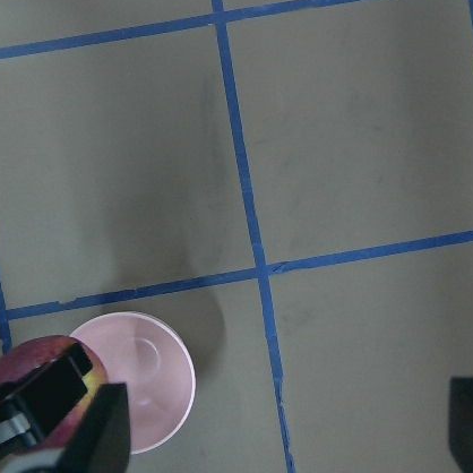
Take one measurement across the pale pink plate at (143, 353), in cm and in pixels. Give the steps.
Real size ≈ 11.7 cm
Opposite edges: (114, 314), (175, 431)
Apparent size = sqrt((175 - 114)^2 + (431 - 314)^2) = 132 px
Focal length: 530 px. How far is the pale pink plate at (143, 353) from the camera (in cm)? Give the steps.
Depth = focal length * real size / apparent size = 530 * 11.7 / 132 = 47.0 cm
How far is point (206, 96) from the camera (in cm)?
48.2
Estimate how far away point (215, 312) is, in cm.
48.8
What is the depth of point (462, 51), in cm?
48.5
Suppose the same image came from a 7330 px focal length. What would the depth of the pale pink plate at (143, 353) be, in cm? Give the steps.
Depth = focal length * real size / apparent size = 7330 * 11.7 / 132 = 649.7 cm
